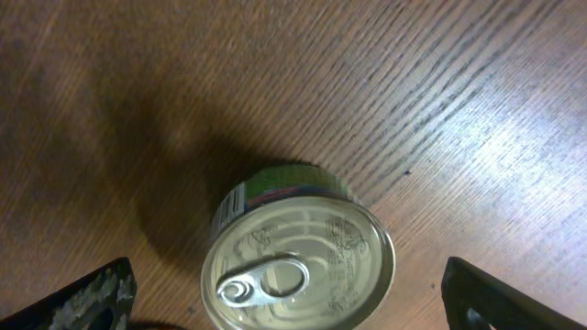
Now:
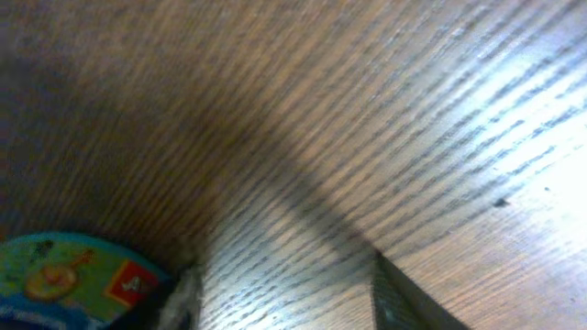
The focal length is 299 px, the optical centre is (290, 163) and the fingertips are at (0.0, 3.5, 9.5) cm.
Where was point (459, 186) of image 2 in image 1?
[382, 165]
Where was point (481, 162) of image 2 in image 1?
[391, 149]
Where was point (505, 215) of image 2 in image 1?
[411, 180]
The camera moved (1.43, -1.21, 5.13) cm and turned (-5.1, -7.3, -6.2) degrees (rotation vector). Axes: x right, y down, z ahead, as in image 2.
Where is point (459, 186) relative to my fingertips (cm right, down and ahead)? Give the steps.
Match in image 1: (382, 165)
Lens distortion: small
Without the rotation = (382, 165) rotated by (5.1, 7.3, 6.2) degrees = (426, 150)
Shift in y = 150 − 186 = -36 px
Pixels from centre = 150 − 163 = -13 px
Depth = (focal length × move down − pixels from centre × move ahead) ÷ shift = (299 × (-1.21) − (-13) × 5.13) ÷ (-36) = (-361.79 − (-66.69)) ÷ (-36) = -295.1 ÷ (-36) = 8.2 cm
Right of the camera = (x − centre x) × depth ÷ focal length = (459 − 290) × 8.2 ÷ 299 = 4.6 cm
Down from the camera = (y − centre y) × depth ÷ focal length = (186 − 163) × 8.2 ÷ 299 = 0.6 cm
Offset = (right, down, depth) − fingertips = (4.6, 0.6, 8.2) − (0.0, 3.5, 9.5) = (4.6, -2.9, -1.3) cm
Between the fingers? no
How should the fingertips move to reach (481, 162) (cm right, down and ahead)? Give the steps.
Match in image 1: (391, 149)
Lens distortion: small
Without the rotation = (391, 149) rotated by (5.1, 7.3, 6.2) degrees = (439, 135)
Shift in x = 439 − 481 = -42 px
Pixels from centre = 439 − 290 = 149 px
Depth = (focal length × move right − pixels from centre × move ahead) ÷ shift = (299 × 1.43 − 149 × 5.13) ÷ (-42) = (427.57 − 764.37) ÷ (-42) = -336.8 ÷ (-42) = 8.0 cm
Right of the camera = (x − centre x) × depth ÷ focal length = (481 − 290) × 8.0 ÷ 299 = 5.1 cm
Down from the camera = (y − centre y) × depth ÷ focal length = (162 − 163) × 8.0 ÷ 299 = 0.0 cm
Offset = (right, down, depth) − fingertips = (5.1, 0.0, 8.0) − (0.0, 3.5, 9.5) = (5.1, -3.5, -1.5) cm
Between the fingers? no
